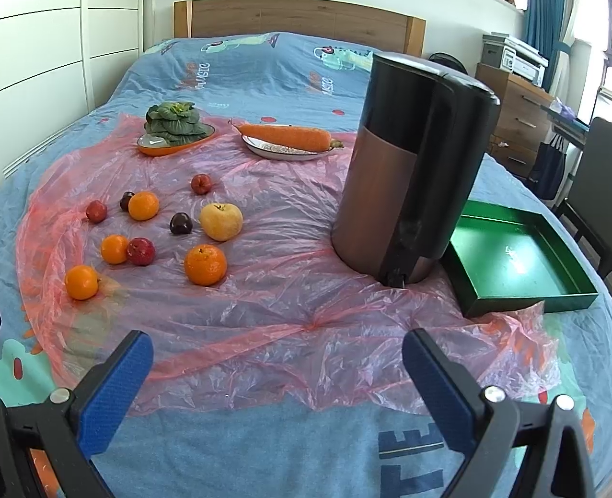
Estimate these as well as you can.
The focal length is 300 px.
(1) Which of pixel 117,65 and pixel 434,77 is at the front, depth-wise?
[A] pixel 117,65
[B] pixel 434,77
Solution: [B] pixel 434,77
(2) Along the viewing direction, how far away is pixel 234,352?
[A] 6 in
[B] 9 in
[C] 4 in
Solution: [B] 9 in
(3) Depth of pixel 282,62 from the viewer?
[A] 118 in
[B] 70 in
[C] 41 in
Solution: [C] 41 in
(4) Of pixel 317,18 and pixel 349,467, which one is farther from the camera?
[A] pixel 349,467
[B] pixel 317,18
Solution: [B] pixel 317,18
(5) Along the viewing direction, how far away is pixel 502,78?
[A] 102 in
[B] 12 in
[C] 24 in
[D] 50 in
Solution: [D] 50 in
(6) I'd like to know the distance between pixel 282,62 and pixel 317,18.
[A] 27 in
[B] 51 in
Solution: [A] 27 in
